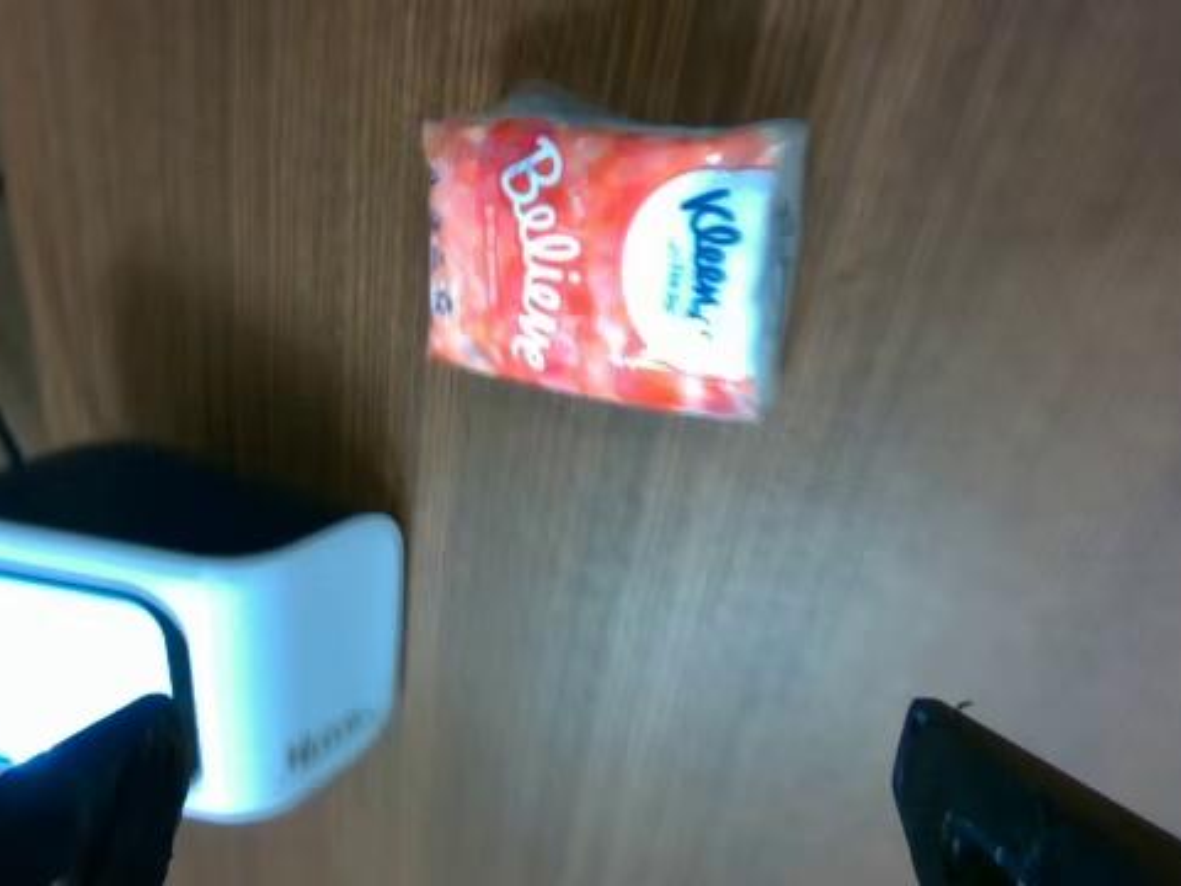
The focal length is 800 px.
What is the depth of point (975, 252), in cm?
15.4
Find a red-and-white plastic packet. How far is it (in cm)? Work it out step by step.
Pixel: (611, 222)
Edges: (584, 395), (618, 119)
Apparent size = sqrt((618 - 584)**2 + (395 - 119)**2) = 278 px
Actual size ~ 5.2 cm
Depth = focal length * actual size / apparent size = 800 * 5.2 / 278 = 15.0 cm
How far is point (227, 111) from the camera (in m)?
0.224
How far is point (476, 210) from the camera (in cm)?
15.6
